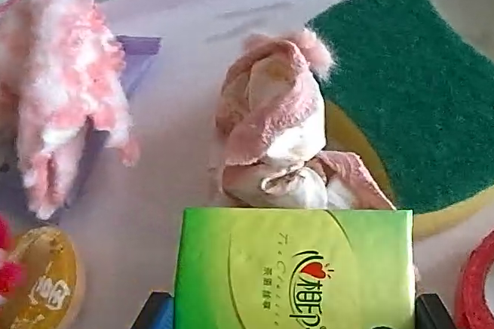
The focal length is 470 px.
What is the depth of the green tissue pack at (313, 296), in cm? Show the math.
Actual size ~ 6.0 cm
Edges: (174, 294), (413, 298)
Size in pixels = sqrt((413 - 174)**2 + (298 - 294)**2) = 239 px
Depth = focal length * actual size / size in pixels = 470 * 6.0 / 239 = 11.8 cm
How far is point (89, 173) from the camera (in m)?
0.20
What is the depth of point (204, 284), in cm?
11.4
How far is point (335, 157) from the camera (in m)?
0.14
